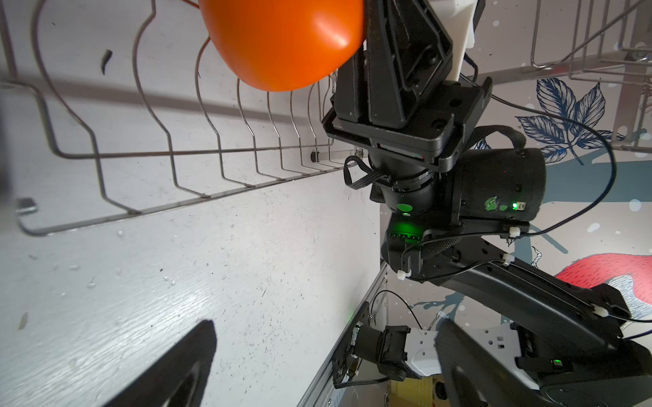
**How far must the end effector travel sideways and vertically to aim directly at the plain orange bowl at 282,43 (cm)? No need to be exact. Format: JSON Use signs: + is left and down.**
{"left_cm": 2, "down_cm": -10}

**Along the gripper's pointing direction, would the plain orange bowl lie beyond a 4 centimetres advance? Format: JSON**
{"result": true}

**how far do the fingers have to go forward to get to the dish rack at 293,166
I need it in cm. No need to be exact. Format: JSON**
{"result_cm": 25}

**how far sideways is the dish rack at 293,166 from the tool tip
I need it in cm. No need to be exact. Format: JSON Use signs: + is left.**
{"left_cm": 4}

